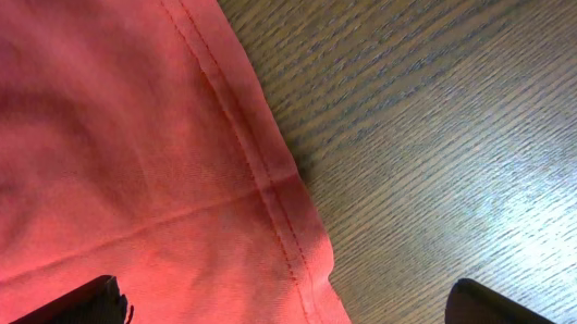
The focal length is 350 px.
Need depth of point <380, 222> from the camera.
approx. 14.9 centimeters
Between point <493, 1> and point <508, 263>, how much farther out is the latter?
approx. 2.2 centimeters
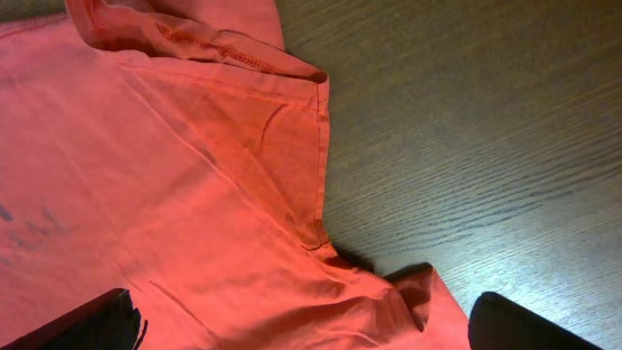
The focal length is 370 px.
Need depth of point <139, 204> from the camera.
approx. 28.4 centimeters
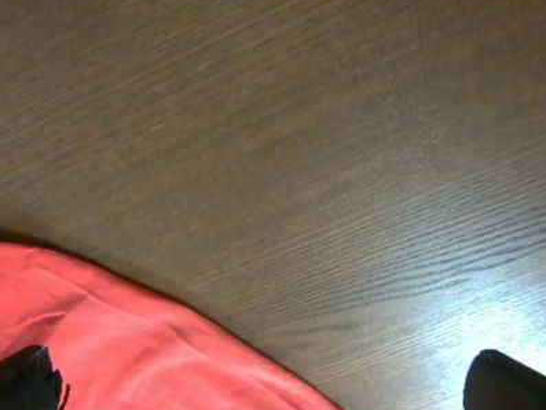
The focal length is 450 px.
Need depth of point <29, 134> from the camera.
approx. 27.0 centimeters
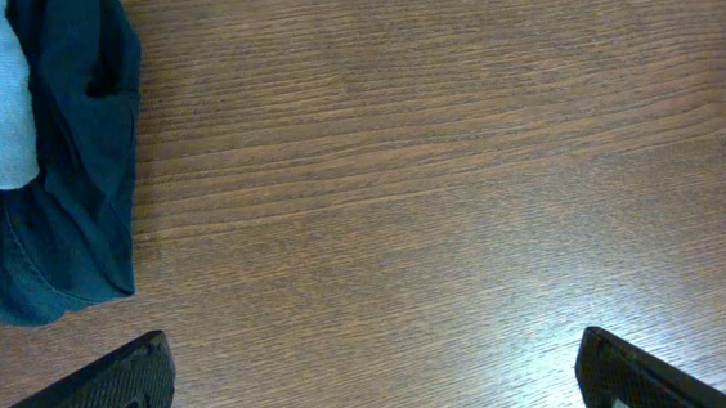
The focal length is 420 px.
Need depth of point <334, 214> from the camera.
approx. 19.5 centimeters
